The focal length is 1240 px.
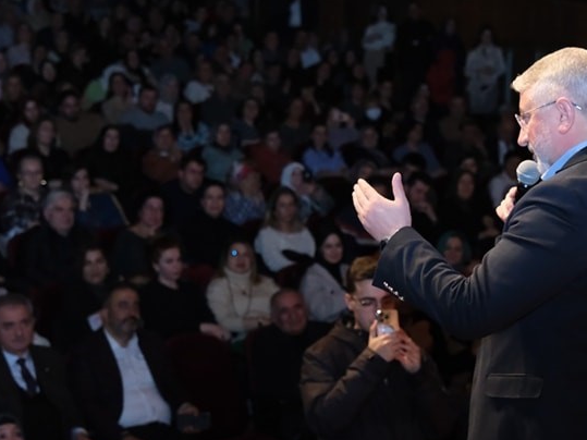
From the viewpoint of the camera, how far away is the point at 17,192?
6156mm

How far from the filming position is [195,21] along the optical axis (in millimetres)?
10728

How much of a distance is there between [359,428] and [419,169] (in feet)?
16.2

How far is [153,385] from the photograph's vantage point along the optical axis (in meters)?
4.64

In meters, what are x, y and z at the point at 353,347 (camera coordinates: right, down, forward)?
(0.17, 0.36, 3.50)

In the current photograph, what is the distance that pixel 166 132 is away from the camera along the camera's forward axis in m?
7.50

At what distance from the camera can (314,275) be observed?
5.94 metres

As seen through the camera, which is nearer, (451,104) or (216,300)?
(216,300)

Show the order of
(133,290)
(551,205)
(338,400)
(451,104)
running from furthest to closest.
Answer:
(451,104) > (133,290) > (338,400) > (551,205)

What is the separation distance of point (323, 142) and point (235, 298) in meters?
3.08

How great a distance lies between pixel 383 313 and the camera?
3378mm

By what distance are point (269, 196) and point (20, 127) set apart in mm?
1584

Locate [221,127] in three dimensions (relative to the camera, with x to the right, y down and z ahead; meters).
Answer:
(-0.46, -0.58, 7.92)

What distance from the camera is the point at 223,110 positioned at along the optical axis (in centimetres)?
894

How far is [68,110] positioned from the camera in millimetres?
7847

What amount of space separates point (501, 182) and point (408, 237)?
6598 millimetres

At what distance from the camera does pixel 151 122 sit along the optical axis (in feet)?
27.6

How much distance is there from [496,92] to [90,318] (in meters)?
7.24

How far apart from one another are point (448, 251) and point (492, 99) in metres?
5.56

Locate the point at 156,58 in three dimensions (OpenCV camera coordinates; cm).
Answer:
(-109, -129, 997)

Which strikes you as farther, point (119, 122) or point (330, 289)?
point (119, 122)

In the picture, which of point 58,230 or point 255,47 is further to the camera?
point 255,47

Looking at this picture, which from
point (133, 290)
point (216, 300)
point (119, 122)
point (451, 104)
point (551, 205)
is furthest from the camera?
point (451, 104)
